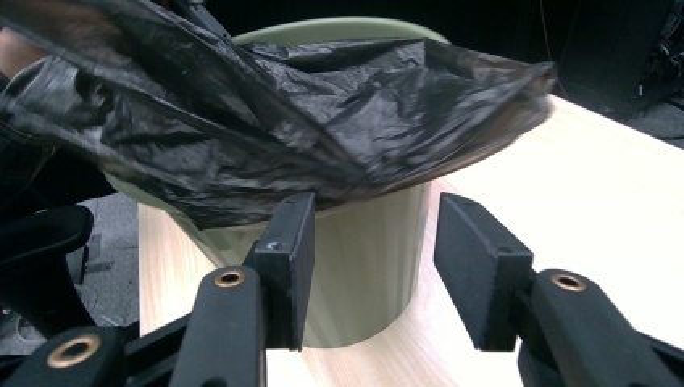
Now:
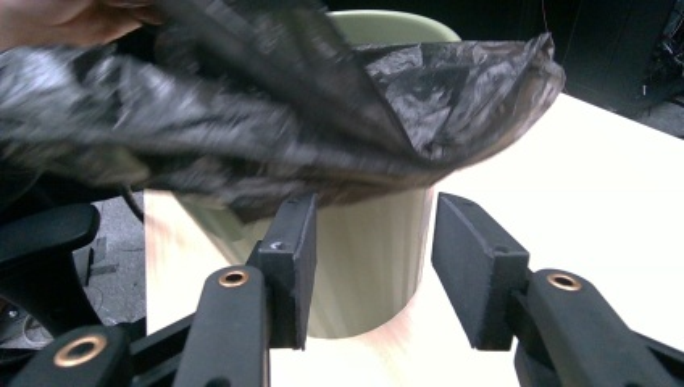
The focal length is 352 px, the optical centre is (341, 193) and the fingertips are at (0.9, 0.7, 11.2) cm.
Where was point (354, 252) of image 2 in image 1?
[349, 253]
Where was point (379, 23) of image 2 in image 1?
[370, 29]
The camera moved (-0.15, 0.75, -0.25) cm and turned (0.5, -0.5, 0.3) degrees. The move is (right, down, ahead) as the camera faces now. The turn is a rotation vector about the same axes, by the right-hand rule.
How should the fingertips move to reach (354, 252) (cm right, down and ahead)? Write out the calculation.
Same point in image 1: (349, 253)
Lens distortion: small
Without the rotation = (349, 253) rotated by (-0.5, 0.5, -0.3) degrees = (352, 256)
Parallax in y = 256 - 252 = 4 px, too small to triangulate
Estimated depth: about 21.5 cm
Right of the camera = (x - centre x) * depth / focal length = (354 - 341) * 21.5 / 352 = 0.8 cm
Down from the camera = (y - centre y) * depth / focal length = (252 - 193) * 21.5 / 352 = 3.6 cm
From the fingertips = (right, down, depth) - fingertips = (0.8, 3.6, 21.5) - (0.9, 0.7, 11.2) = (-0.1, 2.9, 10.3) cm
Would the fingertips close on that exact spot? no
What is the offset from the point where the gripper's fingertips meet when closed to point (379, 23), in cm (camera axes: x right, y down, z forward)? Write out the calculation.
Same point in image 1: (370, 29)
Lens distortion: small
Without the rotation = (370, 29) rotated by (-0.5, 0.5, -0.3) degrees = (372, 32)
Parallax in y = 32 - 23 = 9 px, too small to triangulate
Estimated depth: about 27.5 cm
Right of the camera = (x - centre x) * depth / focal length = (379 - 341) * 27.5 / 352 = 3.0 cm
Down from the camera = (y - centre y) * depth / focal length = (23 - 193) * 27.5 / 352 = -13.3 cm
From the fingertips = (right, down, depth) - fingertips = (3.0, -13.3, 27.5) - (0.9, 0.7, 11.2) = (2.1, -14.0, 16.3) cm
Would the fingertips close on that exact spot? no
